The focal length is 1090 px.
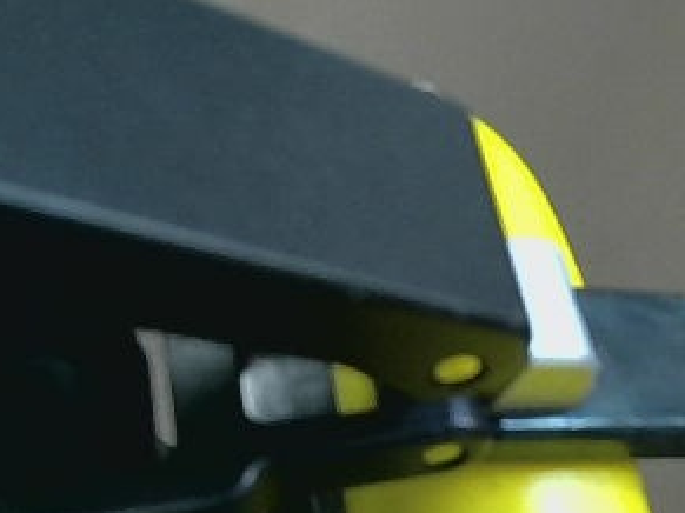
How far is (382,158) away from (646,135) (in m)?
0.341

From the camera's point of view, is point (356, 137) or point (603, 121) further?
point (603, 121)

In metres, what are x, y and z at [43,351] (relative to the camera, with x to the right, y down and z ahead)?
(-0.027, 0.009, 0.100)

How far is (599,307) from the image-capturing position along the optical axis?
5.31 inches

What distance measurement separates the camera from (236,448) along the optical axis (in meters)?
0.119

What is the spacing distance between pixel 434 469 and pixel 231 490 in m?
0.023

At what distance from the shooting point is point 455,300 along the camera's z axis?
104 mm

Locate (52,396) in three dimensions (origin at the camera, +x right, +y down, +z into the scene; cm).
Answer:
(-2.8, 1.4, 10.8)

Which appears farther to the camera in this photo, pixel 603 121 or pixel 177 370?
pixel 603 121

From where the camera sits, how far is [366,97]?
4.42 inches

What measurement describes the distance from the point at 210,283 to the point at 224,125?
15 millimetres

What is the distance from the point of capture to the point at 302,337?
10.2 centimetres

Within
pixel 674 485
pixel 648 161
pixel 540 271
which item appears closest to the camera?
pixel 540 271

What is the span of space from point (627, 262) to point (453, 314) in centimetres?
32.2

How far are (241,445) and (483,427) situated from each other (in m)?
0.027

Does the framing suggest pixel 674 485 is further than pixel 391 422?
Yes

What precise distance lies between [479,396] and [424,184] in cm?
2.5

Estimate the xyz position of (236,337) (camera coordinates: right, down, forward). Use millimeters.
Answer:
(-9, 7, 98)

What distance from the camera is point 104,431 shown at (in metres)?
0.113

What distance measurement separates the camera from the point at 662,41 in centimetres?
44.0

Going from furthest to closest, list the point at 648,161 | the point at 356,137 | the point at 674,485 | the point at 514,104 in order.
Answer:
the point at 514,104, the point at 648,161, the point at 674,485, the point at 356,137

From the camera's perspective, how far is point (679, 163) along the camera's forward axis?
0.414 metres

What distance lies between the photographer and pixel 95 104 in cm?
9.0
